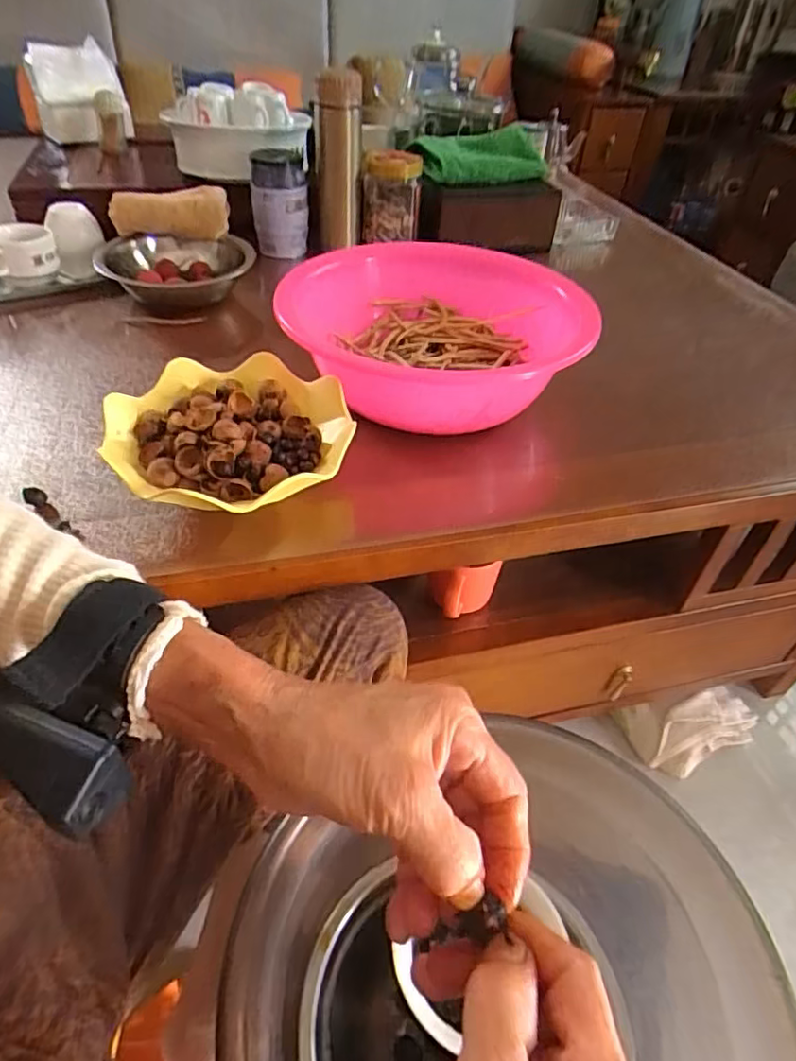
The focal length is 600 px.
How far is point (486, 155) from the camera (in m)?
0.98
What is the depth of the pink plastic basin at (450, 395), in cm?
64.4
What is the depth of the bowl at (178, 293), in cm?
82.6
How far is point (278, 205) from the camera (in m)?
0.89
